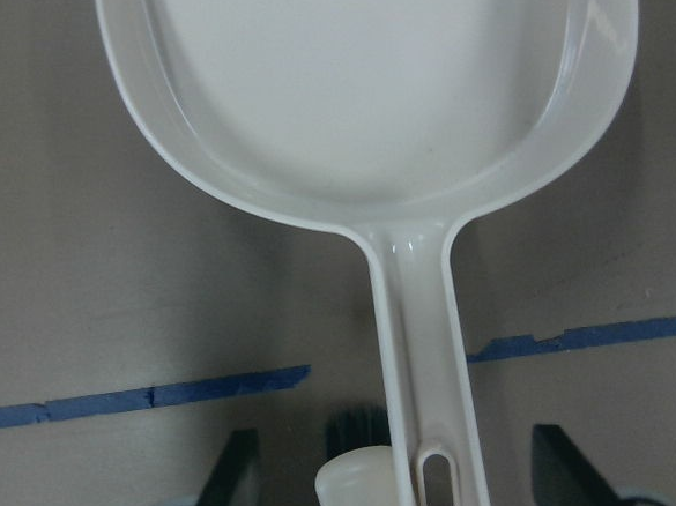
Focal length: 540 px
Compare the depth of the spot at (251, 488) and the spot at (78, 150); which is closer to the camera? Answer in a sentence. The closer one is the spot at (251, 488).
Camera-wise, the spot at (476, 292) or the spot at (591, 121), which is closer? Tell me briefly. Going with the spot at (591, 121).
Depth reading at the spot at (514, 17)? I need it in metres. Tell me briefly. Approximately 0.252 m.
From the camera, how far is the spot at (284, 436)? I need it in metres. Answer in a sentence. It's roughly 0.259 m from the lens.
